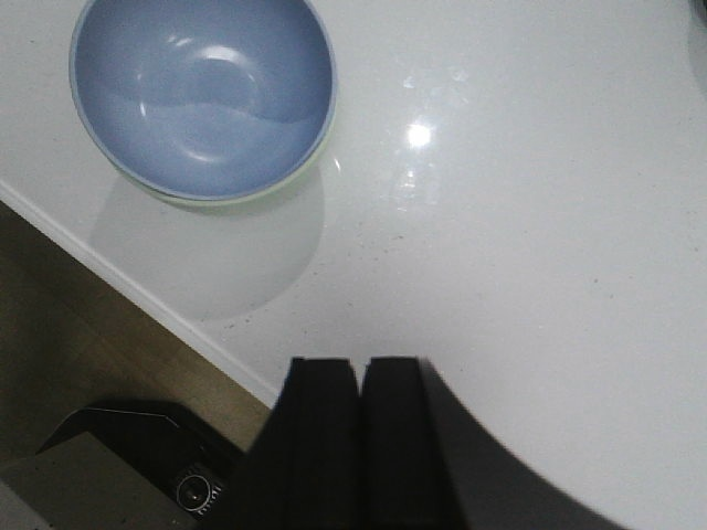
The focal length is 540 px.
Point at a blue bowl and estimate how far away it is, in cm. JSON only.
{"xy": [204, 96], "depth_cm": 34.5}
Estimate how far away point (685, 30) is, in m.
0.388
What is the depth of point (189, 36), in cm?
33.5
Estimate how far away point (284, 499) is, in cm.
7.4
